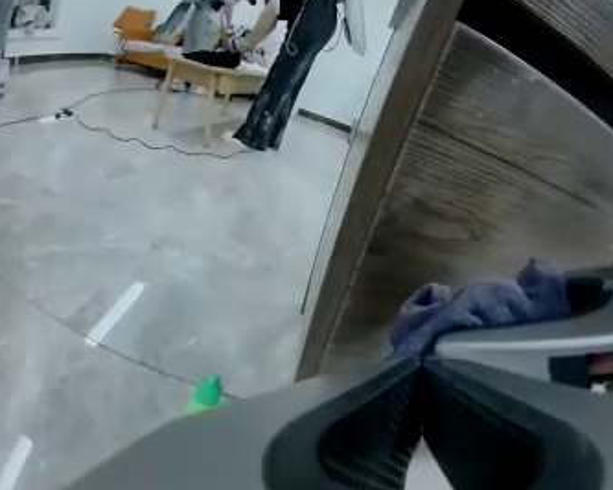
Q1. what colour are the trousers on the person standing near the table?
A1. the trousers look black.

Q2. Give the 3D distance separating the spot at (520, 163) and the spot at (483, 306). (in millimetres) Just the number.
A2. 103

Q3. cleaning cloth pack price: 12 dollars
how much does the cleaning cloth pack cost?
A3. 12 dollars

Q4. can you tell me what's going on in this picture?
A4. it's a gripper's view of a room with a shiny grey floor, with a dark wood surface and a bluish-purple cloth close by, and people around a light wooden table in the background.

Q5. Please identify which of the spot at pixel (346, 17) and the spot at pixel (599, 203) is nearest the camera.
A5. spot at pixel (599, 203)

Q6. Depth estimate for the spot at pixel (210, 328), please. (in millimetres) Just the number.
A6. 716

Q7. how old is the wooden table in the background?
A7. i can't tell how old the table is from a photo.

